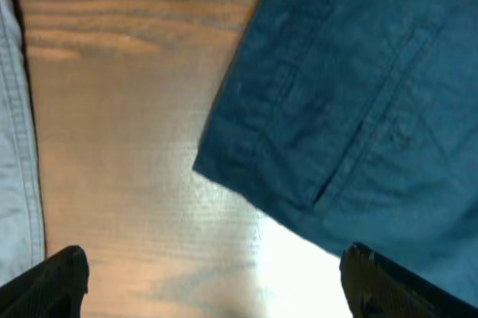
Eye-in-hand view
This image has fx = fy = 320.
To be level with the navy cloth @ 362,139, the gripper must still advance 13.6 cm.
Compared with the jaws, the navy cloth @ 362,139 is off to the right.
